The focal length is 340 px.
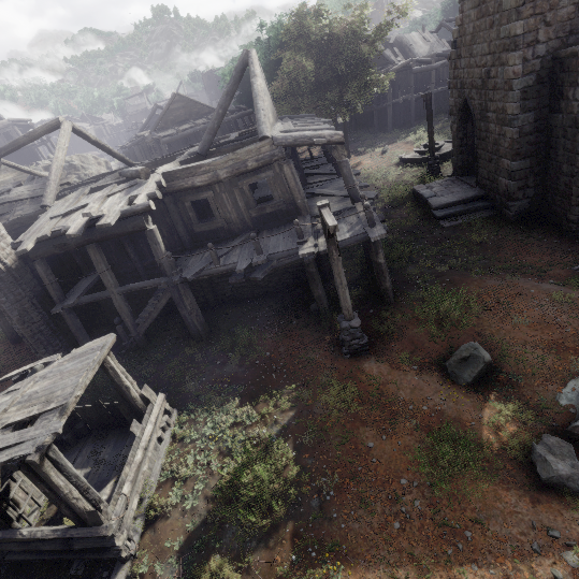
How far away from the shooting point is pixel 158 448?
9069mm

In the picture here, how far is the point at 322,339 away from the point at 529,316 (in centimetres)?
594

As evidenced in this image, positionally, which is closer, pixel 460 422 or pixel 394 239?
pixel 460 422

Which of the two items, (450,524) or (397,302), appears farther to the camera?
(397,302)

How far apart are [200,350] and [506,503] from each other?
9.47 meters

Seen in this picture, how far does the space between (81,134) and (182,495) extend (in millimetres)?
16744

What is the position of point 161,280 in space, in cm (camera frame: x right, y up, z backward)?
(-446, 32, -1172)

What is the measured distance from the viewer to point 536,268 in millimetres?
12395

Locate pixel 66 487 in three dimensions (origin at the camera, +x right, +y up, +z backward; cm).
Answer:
(-412, -362, -628)

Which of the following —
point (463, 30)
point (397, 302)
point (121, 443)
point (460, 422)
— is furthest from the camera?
point (463, 30)

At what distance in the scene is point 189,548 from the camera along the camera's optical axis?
7.17 meters

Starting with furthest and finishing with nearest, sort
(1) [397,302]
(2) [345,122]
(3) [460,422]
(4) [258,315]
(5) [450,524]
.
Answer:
(2) [345,122]
(4) [258,315]
(1) [397,302]
(3) [460,422]
(5) [450,524]

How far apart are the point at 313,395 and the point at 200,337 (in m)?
5.37

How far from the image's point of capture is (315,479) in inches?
307

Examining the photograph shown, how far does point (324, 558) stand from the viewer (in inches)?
256

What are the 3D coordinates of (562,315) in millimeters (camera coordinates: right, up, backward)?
(7479, -679, -9891)

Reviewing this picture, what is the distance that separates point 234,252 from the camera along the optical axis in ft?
39.9

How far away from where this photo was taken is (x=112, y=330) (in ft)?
49.3

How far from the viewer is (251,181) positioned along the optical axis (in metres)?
12.4

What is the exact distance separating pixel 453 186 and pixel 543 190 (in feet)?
14.7

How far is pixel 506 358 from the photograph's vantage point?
9255mm

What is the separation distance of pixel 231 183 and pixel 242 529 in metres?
10.4

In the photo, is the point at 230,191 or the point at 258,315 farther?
the point at 258,315
